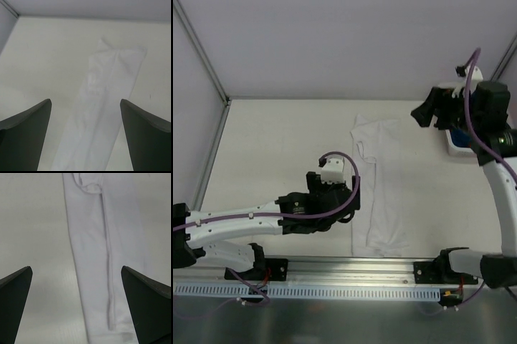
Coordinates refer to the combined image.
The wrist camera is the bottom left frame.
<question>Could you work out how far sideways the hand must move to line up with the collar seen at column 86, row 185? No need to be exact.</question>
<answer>right: 4 cm</answer>
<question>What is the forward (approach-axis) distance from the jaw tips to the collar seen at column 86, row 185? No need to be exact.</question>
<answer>29 cm</answer>
